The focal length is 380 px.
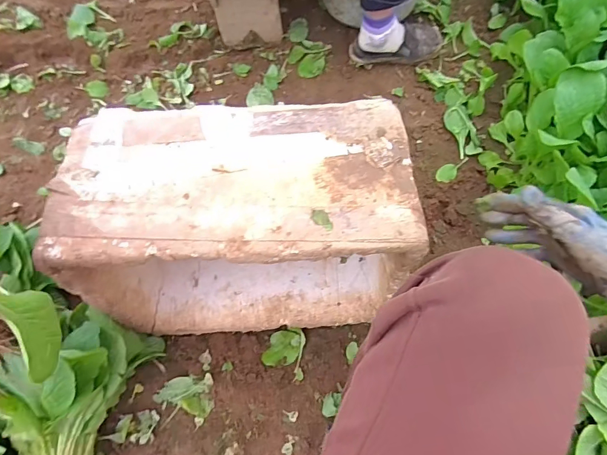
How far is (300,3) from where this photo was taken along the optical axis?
1045mm

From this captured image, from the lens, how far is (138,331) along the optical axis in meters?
0.64

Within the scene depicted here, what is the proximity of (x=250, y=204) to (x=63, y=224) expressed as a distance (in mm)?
206

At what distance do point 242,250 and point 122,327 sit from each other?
1.018 ft

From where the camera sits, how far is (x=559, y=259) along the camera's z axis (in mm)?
399

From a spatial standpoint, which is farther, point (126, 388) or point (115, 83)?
point (115, 83)

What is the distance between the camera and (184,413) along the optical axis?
0.65 m

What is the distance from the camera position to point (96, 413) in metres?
0.56

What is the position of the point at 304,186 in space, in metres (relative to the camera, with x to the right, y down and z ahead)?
(0.002, -0.049, 0.448)

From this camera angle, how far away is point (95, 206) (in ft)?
1.46

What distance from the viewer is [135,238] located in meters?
0.42

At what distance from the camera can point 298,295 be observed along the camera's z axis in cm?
68.7

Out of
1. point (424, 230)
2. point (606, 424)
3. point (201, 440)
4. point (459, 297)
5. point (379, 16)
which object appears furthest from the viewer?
point (379, 16)

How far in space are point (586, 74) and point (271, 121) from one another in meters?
0.58

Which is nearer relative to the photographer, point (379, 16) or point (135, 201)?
point (135, 201)

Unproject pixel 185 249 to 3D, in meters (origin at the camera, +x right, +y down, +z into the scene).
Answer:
(-0.127, 0.024, 0.419)

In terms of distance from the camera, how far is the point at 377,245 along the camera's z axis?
41.0cm

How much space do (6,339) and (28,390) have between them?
0.731 ft

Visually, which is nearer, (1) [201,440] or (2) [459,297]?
(2) [459,297]

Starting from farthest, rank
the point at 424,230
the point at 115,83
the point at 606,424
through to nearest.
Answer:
the point at 115,83 > the point at 606,424 > the point at 424,230

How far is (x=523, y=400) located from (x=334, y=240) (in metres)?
0.22

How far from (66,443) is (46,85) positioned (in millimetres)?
809

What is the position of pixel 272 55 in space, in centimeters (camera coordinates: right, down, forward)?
(-7.7, -43.6, 97.3)
